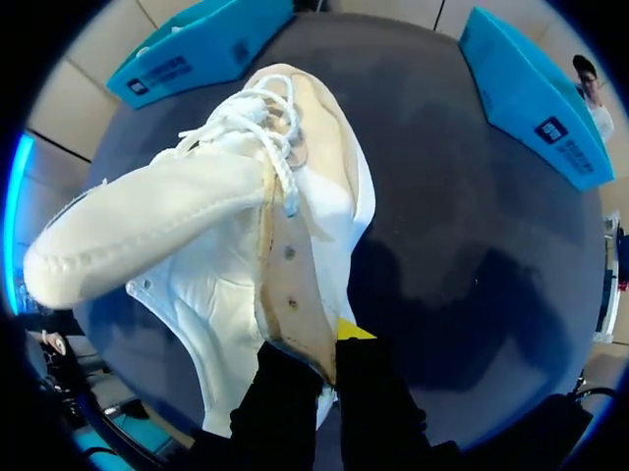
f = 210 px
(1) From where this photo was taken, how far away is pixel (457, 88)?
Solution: Pixel (457, 88) sits 0.221m from the camera.
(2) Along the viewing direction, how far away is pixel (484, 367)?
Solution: Looking through the camera, pixel (484, 367) is about 0.177m away.
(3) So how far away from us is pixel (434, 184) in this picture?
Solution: Pixel (434, 184) lies at roughly 0.206m from the camera.
